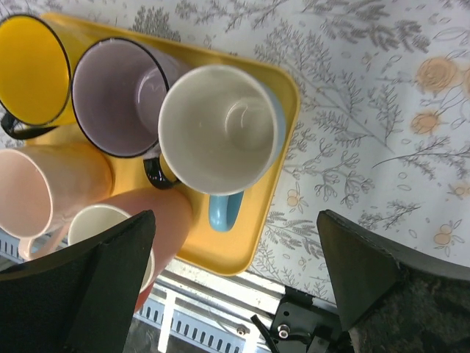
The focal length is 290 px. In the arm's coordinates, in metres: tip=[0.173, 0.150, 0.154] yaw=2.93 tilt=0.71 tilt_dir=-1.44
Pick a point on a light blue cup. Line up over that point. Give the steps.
Light blue cup: at (222, 120)
Where the gripper would land: (278, 170)
Offset right in the picture: about -0.052 m
Offset up in the picture: about 0.046 m
Picture right, in the arm's axes = (cos(yaw), sin(yaw)) = (cos(2.93), sin(2.93)) = (-0.978, 0.210)
Picture up, in the arm's axes = (-sin(yaw), cos(yaw)) = (-0.210, -0.978)
Move = offset right * picture right + offset up * picture up = -0.052 * (-0.978, 0.210) + 0.046 * (-0.210, -0.978) = (0.041, -0.056) m
Goal = tip + move = (0.173, 0.150) + (0.041, -0.056) = (0.214, 0.094) m
Length of the move = sqrt(0.041^2 + (-0.056)^2) = 0.069 m
Lined up already (within 0.02 m)? 0.069 >= 0.02, so no
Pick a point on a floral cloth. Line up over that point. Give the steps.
Floral cloth: at (379, 154)
Where the gripper would land: (278, 170)
Offset right in the picture: about 0.090 m
Offset up in the picture: about 0.017 m
Picture right, in the arm's axes = (cos(yaw), sin(yaw)) = (cos(2.93), sin(2.93)) = (-0.978, 0.210)
Picture up, in the arm's axes = (-sin(yaw), cos(yaw)) = (-0.210, -0.978)
Move = offset right * picture right + offset up * picture up = 0.090 * (-0.978, 0.210) + 0.017 * (-0.210, -0.978) = (-0.092, 0.002) m
Goal = tip + move = (0.173, 0.150) + (-0.092, 0.002) = (0.081, 0.152) m
Length of the move = sqrt((-0.092)^2 + 0.002^2) = 0.092 m
Lined up already (within 0.02 m)? 0.092 >= 0.02, so no
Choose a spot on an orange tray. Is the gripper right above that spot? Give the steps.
Orange tray: at (225, 254)
Where the gripper would land: (278, 170)
Offset right in the picture: about -0.056 m
Offset up in the picture: about -0.098 m
Picture right, in the arm's axes = (cos(yaw), sin(yaw)) = (cos(2.93), sin(2.93)) = (-0.978, 0.210)
Picture up, in the arm's axes = (-sin(yaw), cos(yaw)) = (-0.210, -0.978)
Move = offset right * picture right + offset up * picture up = -0.056 * (-0.978, 0.210) + (-0.098) * (-0.210, -0.978) = (0.075, 0.084) m
Goal = tip + move = (0.173, 0.150) + (0.075, 0.084) = (0.248, 0.234) m
Length of the move = sqrt(0.075^2 + 0.084^2) = 0.113 m
Lined up (within 0.02 m)? 0.113 >= 0.02, so no
